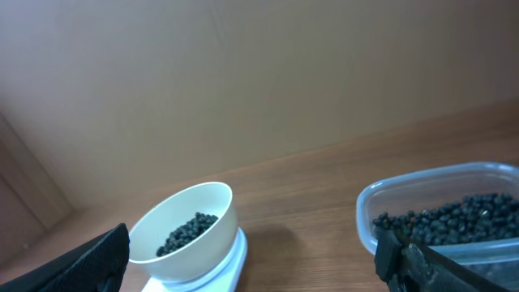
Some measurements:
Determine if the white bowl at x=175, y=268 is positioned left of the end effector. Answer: Yes.
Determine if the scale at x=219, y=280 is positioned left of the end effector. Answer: Yes.
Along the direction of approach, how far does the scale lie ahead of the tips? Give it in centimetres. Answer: 16.9
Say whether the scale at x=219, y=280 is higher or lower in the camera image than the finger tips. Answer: Lower.
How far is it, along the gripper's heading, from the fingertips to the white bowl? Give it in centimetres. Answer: 15.0
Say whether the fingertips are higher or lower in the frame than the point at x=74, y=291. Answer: Higher.
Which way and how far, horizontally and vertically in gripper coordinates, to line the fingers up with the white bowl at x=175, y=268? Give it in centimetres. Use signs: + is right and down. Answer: -9.7, 19.0
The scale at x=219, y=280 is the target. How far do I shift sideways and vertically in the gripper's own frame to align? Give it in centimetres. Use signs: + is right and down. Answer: -5.1, 23.4
